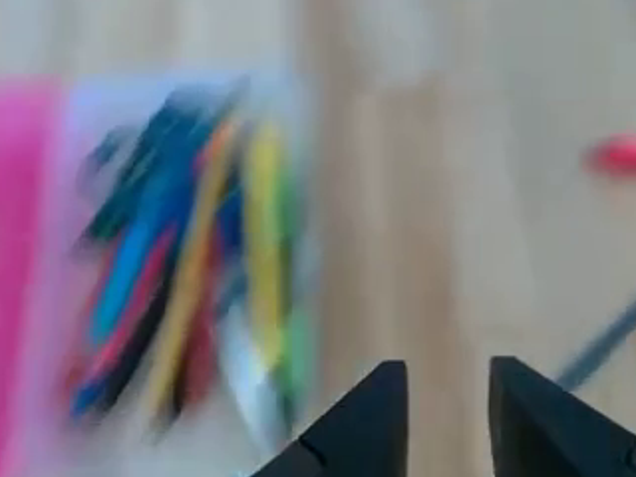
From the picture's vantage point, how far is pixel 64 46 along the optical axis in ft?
1.396

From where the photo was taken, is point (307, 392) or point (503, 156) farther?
point (503, 156)

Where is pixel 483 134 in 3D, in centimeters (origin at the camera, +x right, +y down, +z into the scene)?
(9.6, -6.0, 36.5)

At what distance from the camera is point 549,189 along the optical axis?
0.347m

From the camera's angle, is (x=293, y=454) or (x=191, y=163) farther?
(x=191, y=163)

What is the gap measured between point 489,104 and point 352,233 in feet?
0.371

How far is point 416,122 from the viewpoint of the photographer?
374 millimetres

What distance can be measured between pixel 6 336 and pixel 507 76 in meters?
0.312

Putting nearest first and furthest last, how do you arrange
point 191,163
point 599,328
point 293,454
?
1. point 293,454
2. point 599,328
3. point 191,163

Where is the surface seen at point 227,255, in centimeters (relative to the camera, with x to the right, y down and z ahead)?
(-4.4, 0.9, 33.3)

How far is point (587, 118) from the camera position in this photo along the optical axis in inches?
14.21

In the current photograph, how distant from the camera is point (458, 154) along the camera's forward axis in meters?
0.363

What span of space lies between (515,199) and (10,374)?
28.0 cm

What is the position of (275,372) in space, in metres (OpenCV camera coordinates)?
(-0.020, 0.065, 0.314)

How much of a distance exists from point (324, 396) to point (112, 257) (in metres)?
0.133

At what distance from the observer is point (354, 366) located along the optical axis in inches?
12.74

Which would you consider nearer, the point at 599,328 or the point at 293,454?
the point at 293,454

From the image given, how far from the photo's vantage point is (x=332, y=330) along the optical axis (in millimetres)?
332

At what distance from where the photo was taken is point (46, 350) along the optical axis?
0.343 meters

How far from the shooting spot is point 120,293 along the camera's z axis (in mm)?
331

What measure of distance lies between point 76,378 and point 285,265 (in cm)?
11.6

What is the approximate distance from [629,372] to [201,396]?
0.214 m

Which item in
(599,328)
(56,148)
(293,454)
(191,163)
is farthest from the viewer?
(56,148)
